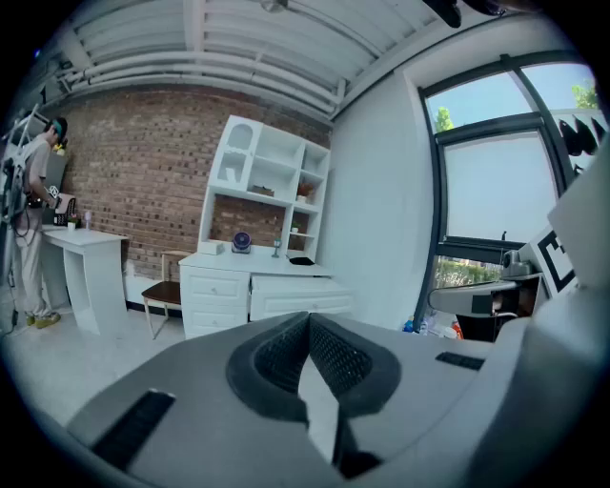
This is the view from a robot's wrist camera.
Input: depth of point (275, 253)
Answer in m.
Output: 1.3
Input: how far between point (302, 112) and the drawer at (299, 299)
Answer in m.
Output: 2.1
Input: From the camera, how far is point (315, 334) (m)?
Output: 0.1
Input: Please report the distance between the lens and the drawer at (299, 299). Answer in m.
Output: 0.7
